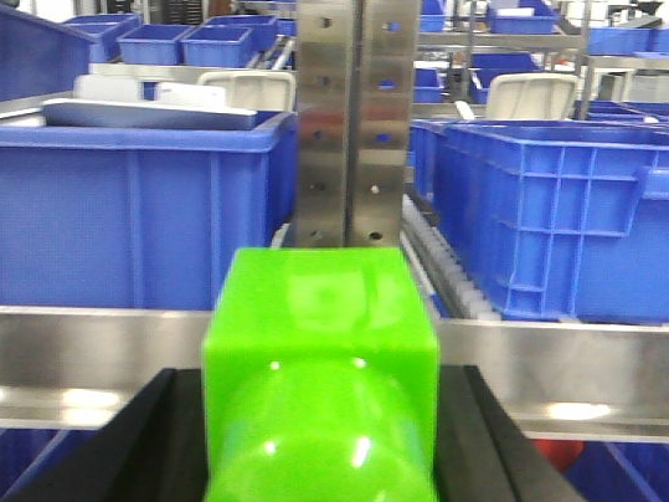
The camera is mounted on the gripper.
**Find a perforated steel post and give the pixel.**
(348,103)

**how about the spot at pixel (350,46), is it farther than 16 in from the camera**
Yes.

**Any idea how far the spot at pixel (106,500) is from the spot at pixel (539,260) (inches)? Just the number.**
20.8

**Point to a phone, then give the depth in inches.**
No phone visible.

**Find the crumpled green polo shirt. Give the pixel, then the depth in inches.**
Not in the image.

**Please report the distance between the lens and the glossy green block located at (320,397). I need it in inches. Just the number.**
3.1

